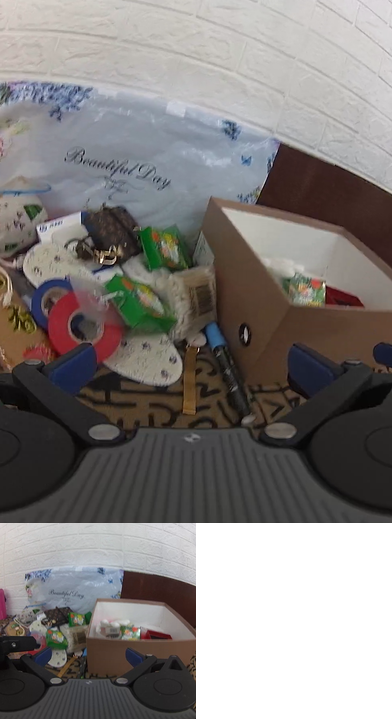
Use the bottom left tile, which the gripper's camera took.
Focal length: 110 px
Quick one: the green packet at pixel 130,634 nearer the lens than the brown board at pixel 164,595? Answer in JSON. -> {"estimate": true}
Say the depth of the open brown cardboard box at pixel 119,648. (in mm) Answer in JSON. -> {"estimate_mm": 211}
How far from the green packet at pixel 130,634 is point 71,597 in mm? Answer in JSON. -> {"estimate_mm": 309}
